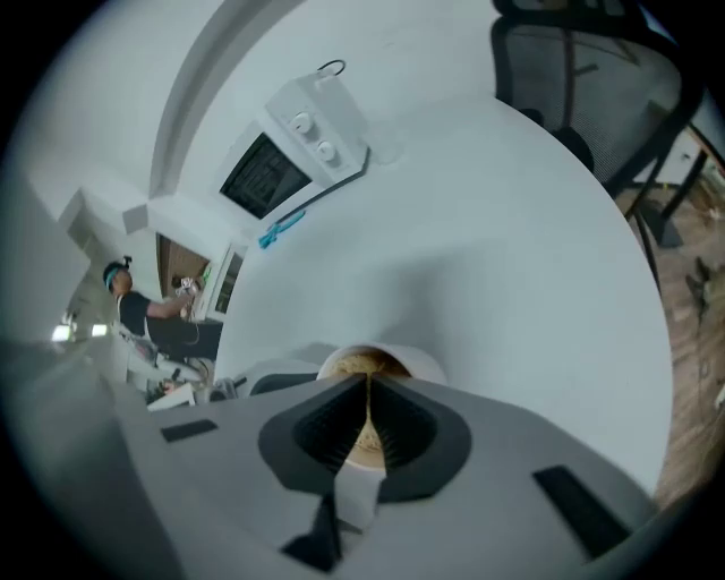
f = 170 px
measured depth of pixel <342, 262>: 28.9 cm
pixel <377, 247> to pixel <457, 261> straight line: 11.9 cm
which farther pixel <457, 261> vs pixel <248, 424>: Pixel <457, 261>
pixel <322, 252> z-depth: 33.2 cm
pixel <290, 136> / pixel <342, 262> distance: 28.9 cm
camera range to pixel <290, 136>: 26.0 cm
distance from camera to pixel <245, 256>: 63.6 cm
